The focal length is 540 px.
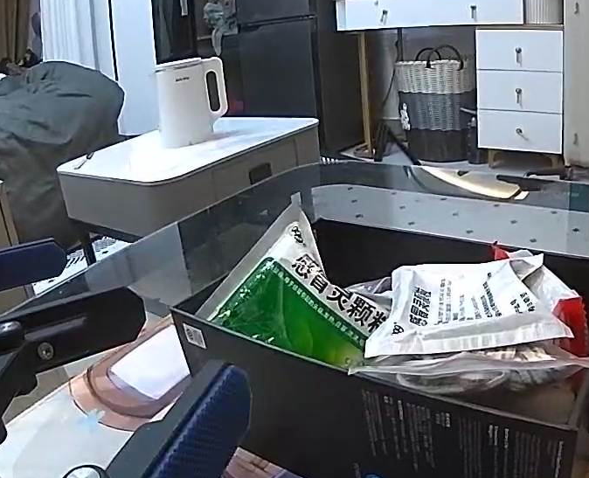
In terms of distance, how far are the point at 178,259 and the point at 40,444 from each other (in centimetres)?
24.8

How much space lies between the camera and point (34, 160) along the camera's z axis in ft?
5.525

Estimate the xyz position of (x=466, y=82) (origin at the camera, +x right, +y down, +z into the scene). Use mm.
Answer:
(663, -628, 1996)

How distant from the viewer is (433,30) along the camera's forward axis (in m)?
2.315

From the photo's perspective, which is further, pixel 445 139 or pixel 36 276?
pixel 445 139

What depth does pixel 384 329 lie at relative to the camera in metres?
0.185

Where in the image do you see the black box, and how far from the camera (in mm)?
(446, 453), 163 mm

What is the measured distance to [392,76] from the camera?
238.1cm

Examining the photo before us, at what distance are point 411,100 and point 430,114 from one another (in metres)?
0.121

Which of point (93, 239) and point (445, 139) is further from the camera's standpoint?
point (445, 139)

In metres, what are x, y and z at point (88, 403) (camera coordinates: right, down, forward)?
(-0.131, 0.096, 0.300)

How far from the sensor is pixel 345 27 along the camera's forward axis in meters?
2.205

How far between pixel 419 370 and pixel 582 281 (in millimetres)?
111

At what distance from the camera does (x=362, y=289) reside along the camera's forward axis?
27.1 centimetres

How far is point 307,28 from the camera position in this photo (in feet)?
7.411

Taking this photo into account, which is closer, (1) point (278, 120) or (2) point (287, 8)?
(1) point (278, 120)

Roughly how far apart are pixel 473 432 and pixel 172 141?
1.373m

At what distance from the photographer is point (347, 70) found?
2.405 metres
